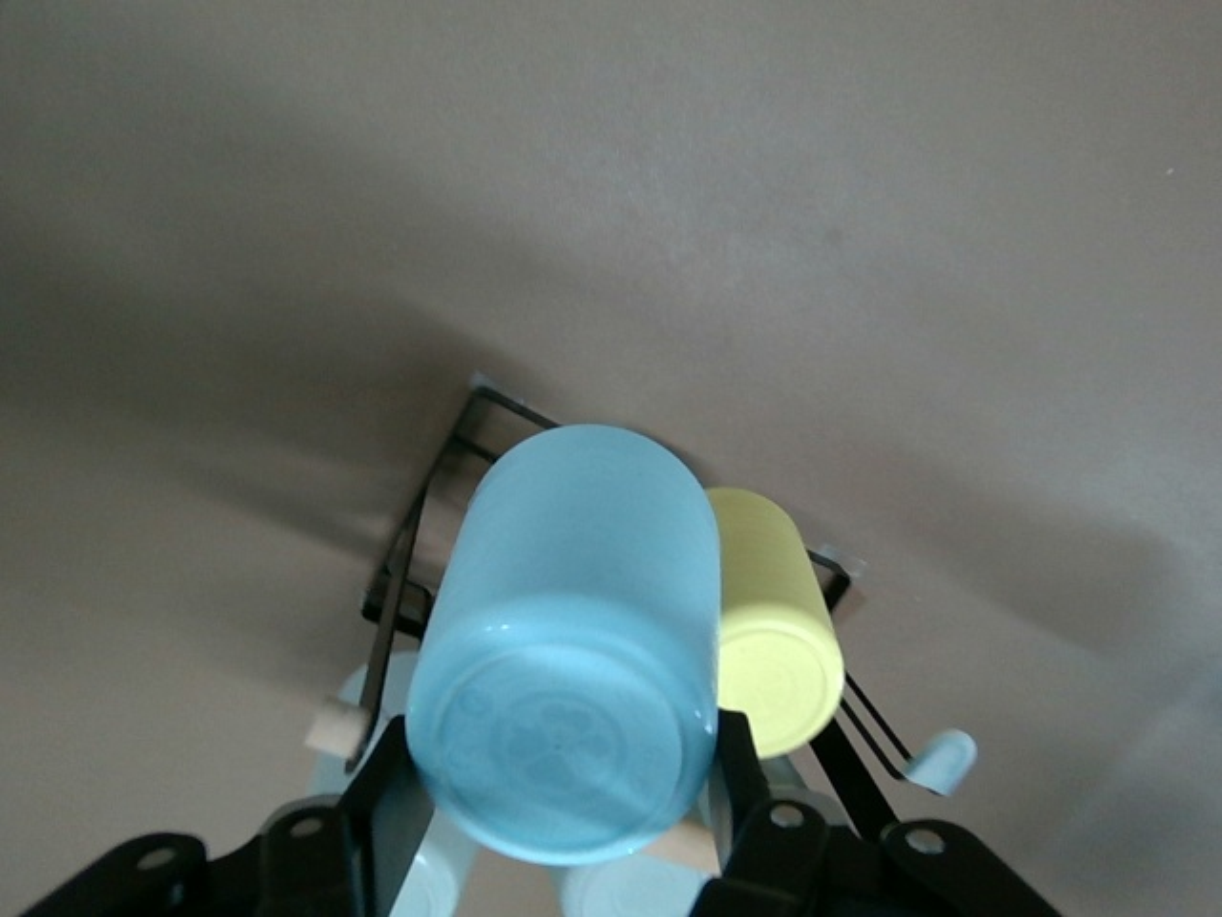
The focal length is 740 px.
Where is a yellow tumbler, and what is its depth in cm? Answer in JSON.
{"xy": [774, 640], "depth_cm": 24.1}
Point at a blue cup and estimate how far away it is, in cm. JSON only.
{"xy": [573, 631], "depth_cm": 12.7}
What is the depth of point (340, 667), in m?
0.391
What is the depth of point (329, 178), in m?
0.308
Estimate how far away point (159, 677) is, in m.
0.376
